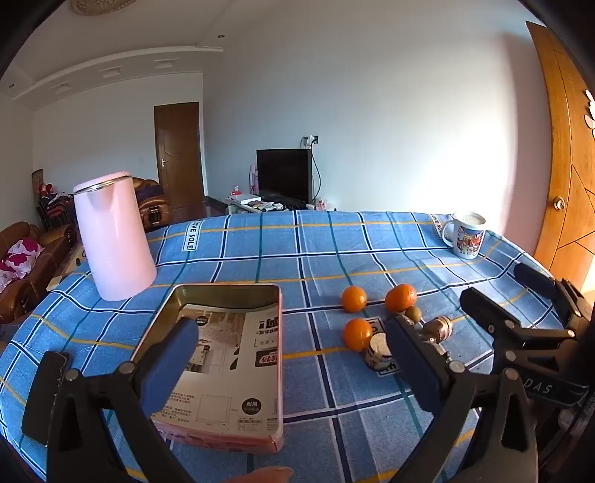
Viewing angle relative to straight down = 66°
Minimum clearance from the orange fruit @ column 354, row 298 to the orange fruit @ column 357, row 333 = 4.3 centimeters
